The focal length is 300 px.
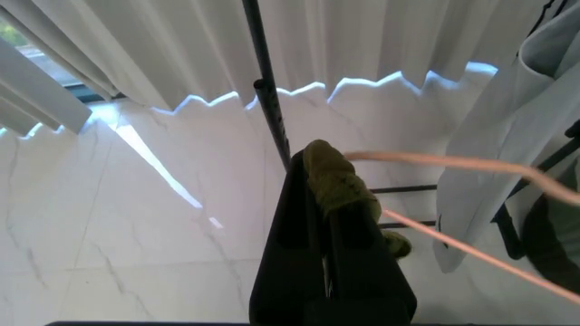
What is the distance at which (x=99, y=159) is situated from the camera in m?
1.45

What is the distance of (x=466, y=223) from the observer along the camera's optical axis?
1.911 feet

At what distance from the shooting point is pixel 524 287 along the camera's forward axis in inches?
38.25

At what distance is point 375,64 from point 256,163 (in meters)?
0.70

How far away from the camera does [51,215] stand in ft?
4.39

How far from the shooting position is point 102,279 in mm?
1167

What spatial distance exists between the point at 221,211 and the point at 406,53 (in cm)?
106.6

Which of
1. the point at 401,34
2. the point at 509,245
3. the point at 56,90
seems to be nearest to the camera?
the point at 509,245

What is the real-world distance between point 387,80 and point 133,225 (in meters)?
1.36

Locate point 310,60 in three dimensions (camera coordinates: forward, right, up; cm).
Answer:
(135.1, 9.7, 48.2)

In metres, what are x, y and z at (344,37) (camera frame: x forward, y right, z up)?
(1.232, 0.234, 0.537)

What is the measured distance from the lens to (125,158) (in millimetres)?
1434

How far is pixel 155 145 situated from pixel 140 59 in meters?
0.41

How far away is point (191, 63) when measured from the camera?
4.305ft

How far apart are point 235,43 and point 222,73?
19.7cm

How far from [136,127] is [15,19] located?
1.982 feet

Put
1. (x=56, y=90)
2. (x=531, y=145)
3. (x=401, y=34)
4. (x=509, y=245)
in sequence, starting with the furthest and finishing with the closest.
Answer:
(x=56, y=90) > (x=401, y=34) > (x=509, y=245) > (x=531, y=145)

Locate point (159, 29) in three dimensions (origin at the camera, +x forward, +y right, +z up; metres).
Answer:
(1.157, -0.520, 0.541)

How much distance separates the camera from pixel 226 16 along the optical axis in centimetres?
113.1

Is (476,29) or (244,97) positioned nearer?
(476,29)

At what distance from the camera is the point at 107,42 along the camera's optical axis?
1.18 metres

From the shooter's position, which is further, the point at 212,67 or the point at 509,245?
the point at 212,67

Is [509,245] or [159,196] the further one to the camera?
[159,196]
